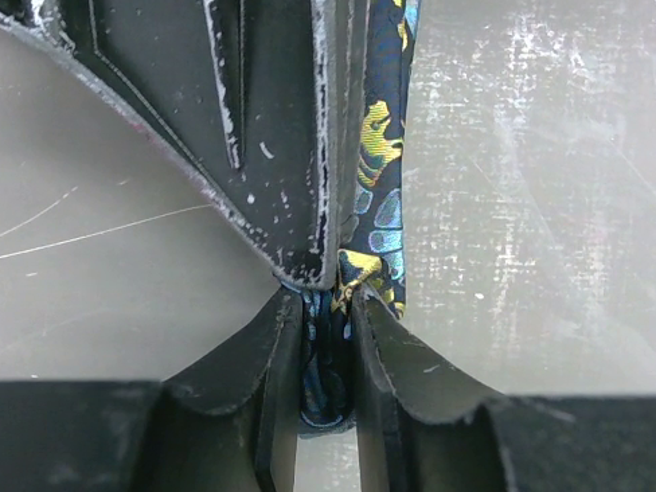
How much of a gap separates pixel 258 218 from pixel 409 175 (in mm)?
72

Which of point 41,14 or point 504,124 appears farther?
point 504,124

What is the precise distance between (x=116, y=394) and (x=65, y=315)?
175mm

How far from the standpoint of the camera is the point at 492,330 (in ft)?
0.60

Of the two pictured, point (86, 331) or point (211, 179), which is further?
point (86, 331)

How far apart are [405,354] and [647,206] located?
0.13 meters

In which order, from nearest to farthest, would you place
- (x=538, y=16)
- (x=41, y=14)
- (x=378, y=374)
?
(x=378, y=374)
(x=41, y=14)
(x=538, y=16)

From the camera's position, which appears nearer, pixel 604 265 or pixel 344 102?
pixel 344 102

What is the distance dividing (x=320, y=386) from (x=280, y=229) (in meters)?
0.05

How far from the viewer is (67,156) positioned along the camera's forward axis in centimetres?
18.5

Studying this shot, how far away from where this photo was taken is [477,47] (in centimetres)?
17.6

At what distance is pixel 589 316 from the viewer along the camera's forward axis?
18.1cm

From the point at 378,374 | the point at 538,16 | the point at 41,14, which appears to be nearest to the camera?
the point at 378,374

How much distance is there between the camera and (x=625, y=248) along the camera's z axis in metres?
0.18

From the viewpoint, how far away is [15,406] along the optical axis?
0.112 feet

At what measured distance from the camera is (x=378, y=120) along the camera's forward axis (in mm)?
157

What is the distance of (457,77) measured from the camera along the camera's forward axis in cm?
17.7

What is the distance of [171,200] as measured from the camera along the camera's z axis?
18.4 cm

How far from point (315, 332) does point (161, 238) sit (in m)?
0.07

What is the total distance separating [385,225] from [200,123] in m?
0.07

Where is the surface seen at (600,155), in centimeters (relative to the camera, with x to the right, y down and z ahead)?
(9.2, -3.1, 17.7)

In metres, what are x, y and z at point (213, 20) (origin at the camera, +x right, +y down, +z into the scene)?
(-0.023, -0.046, 0.105)

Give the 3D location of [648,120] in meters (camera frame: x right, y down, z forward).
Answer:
(0.108, -0.043, 0.175)
